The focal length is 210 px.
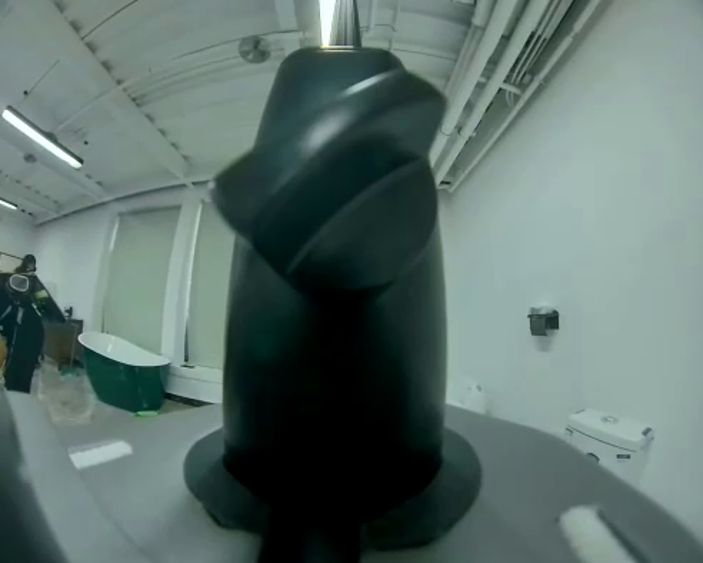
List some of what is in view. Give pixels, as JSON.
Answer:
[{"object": "black knob", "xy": [330, 282]}]

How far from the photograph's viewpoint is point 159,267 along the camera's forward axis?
6.860 ft

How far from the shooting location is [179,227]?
2.137 metres

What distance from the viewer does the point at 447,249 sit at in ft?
7.685

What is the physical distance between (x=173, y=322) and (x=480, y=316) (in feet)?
10.226

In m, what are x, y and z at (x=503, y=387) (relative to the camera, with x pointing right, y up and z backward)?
(1.141, -0.788, -1.321)

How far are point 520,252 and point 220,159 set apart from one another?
3052 millimetres

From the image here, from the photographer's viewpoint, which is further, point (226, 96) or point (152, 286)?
point (152, 286)

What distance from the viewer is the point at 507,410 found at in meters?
1.223

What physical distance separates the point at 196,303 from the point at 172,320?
13.40 inches

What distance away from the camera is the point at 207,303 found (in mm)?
2144

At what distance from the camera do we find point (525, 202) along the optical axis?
47.65 inches

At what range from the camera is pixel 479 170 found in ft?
5.532

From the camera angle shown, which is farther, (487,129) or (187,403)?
(187,403)

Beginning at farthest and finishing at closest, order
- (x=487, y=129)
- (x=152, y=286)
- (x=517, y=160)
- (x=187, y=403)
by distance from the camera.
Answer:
(x=152, y=286)
(x=187, y=403)
(x=487, y=129)
(x=517, y=160)

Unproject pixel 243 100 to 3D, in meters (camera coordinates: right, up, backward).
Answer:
(-0.897, 1.542, -1.375)

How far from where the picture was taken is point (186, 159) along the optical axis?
1.932 meters
